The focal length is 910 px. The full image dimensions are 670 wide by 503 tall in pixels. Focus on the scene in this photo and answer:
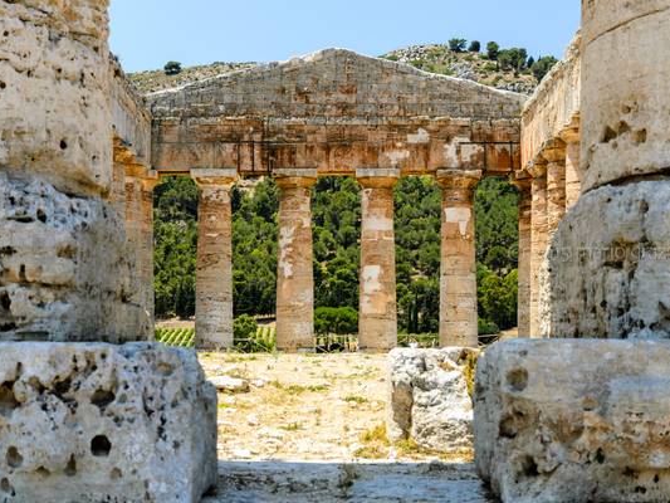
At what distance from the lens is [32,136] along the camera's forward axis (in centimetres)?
532

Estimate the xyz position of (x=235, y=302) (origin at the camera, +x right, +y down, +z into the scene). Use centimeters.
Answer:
(-562, 288, 5175)

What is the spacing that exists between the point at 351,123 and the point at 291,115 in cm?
158

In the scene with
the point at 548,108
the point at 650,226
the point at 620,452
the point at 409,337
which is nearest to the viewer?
the point at 620,452

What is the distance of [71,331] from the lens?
5155mm

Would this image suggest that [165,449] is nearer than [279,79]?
Yes

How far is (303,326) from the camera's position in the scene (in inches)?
899

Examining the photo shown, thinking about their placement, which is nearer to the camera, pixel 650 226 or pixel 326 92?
pixel 650 226

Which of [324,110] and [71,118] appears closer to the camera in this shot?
[71,118]

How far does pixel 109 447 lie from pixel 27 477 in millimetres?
401

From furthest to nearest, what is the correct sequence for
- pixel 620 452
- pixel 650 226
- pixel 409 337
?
pixel 409 337 → pixel 650 226 → pixel 620 452

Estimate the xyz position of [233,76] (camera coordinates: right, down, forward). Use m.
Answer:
(-2.61, -4.50, 23.45)

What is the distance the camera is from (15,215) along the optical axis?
16.6 feet

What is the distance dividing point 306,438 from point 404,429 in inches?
52.5

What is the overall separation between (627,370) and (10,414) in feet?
9.60

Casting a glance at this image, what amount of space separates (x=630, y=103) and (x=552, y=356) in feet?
5.97

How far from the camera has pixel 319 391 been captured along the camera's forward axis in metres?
15.2

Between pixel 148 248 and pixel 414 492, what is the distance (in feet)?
62.0

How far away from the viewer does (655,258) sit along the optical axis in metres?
5.01

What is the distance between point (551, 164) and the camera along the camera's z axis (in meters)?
20.5

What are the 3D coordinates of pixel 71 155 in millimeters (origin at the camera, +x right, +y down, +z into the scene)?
(-1590, -579, 5503)

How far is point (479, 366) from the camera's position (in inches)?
213

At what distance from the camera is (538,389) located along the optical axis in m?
4.36
